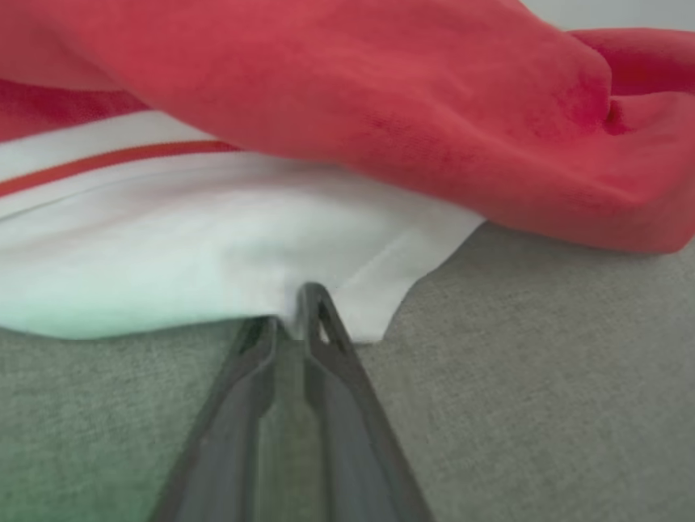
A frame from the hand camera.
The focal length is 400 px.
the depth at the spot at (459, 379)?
about 111 mm

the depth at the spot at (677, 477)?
about 122 mm

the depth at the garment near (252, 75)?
about 76 mm

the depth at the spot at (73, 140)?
about 83 mm

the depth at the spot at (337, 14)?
about 94 mm

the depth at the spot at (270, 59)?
about 77 mm

